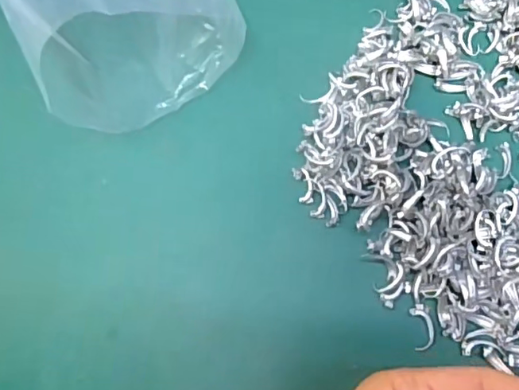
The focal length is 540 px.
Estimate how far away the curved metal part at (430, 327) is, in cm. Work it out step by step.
Edge pixels: (419, 303), (426, 350)
Physical span ~ 2.4 cm
Apparent span = sqrt((426 - 419)**2 + (350 - 303)**2) = 48 px
Distance = focal length * physical span / apparent span = 540 * 2.4 / 48 = 27.0 cm
